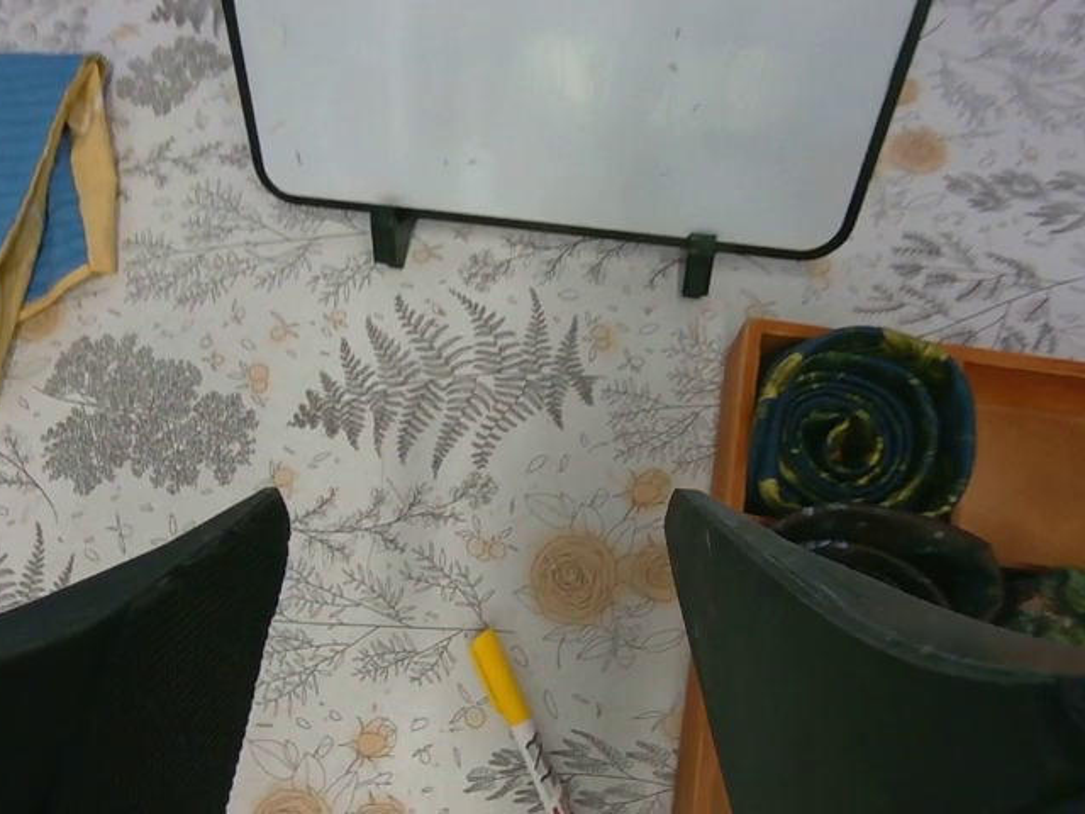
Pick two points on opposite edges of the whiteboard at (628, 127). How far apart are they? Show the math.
True size: about 29.5 cm
Edge pixels: (248, 127), (882, 127)
Size in pixels = 882 - 248 = 634 px
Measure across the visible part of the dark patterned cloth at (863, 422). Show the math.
True size: about 8.4 cm
Edge pixels: (755, 422), (973, 422)
Size in pixels = 973 - 755 = 218 px
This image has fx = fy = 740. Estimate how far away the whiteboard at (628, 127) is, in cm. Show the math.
Distance = focal length * true size / size in pixels = 740 * 29.5 / 634 = 34.4 cm
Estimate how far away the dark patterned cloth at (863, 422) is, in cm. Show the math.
Distance = focal length * true size / size in pixels = 740 * 8.4 / 218 = 28.5 cm
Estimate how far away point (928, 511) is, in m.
0.285
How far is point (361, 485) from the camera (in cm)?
36.8
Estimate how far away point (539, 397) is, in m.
0.371
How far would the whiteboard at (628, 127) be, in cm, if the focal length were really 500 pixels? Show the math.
Distance = focal length * true size / size in pixels = 500 * 29.5 / 634 = 23.3 cm
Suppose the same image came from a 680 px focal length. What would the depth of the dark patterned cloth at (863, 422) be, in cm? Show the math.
Distance = focal length * true size / size in pixels = 680 * 8.4 / 218 = 26.2 cm
